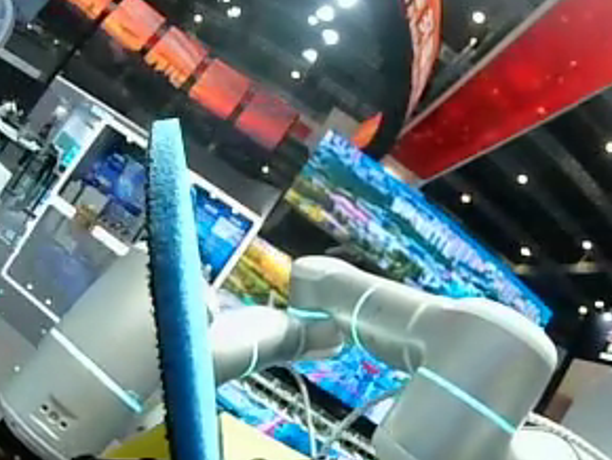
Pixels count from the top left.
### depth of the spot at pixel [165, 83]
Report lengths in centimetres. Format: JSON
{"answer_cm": 638.4}

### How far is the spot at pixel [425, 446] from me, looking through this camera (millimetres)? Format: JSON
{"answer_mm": 340}

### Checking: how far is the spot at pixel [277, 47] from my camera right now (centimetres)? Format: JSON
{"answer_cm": 661.2}

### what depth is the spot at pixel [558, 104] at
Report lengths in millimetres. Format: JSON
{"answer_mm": 4552}

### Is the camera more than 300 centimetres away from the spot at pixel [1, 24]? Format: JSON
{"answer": true}

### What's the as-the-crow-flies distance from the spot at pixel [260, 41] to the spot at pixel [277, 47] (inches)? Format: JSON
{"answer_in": 11.6}

